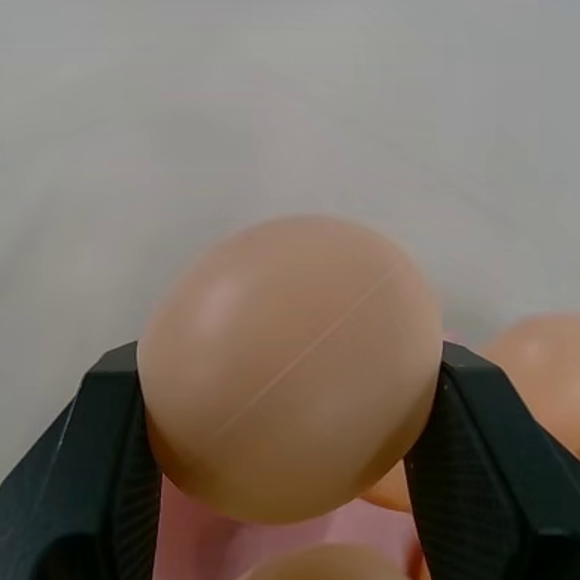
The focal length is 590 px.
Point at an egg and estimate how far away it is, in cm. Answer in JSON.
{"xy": [290, 355], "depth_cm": 7.1}
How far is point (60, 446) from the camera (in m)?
0.067
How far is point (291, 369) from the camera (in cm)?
7.1
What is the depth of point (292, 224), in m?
0.083
